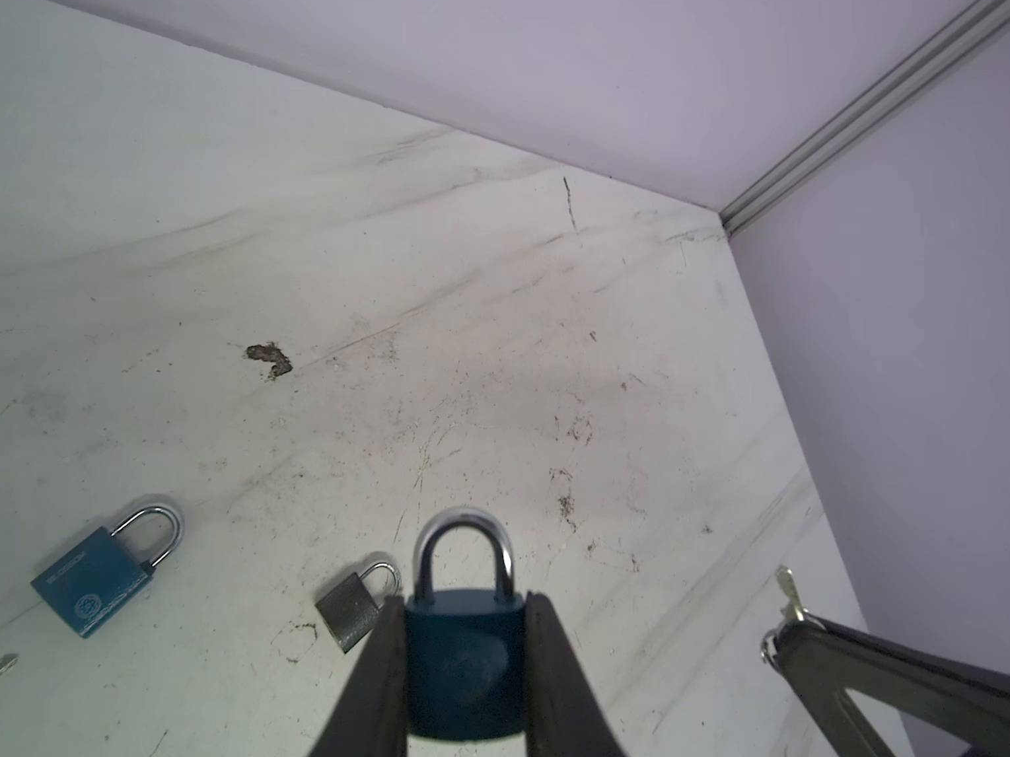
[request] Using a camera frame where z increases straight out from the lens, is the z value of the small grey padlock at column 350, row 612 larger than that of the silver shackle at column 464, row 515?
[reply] yes
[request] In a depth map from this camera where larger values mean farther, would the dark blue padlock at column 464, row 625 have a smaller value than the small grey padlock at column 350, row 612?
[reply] yes
